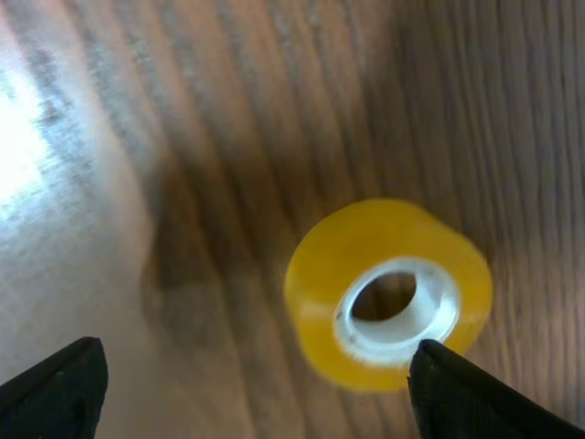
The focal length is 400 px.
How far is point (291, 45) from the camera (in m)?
0.10
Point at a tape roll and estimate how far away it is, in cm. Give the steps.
Location: (380, 238)
Edges: (298, 339), (469, 243)
Span in the image = sqrt((469 - 298)^2 + (339 - 243)^2) = 196 px
True span: about 5.6 cm
Depth = focal length * true span / span in the image = 400 * 5.6 / 196 = 11.4 cm
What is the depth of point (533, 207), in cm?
12.3
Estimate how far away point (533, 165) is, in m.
0.12
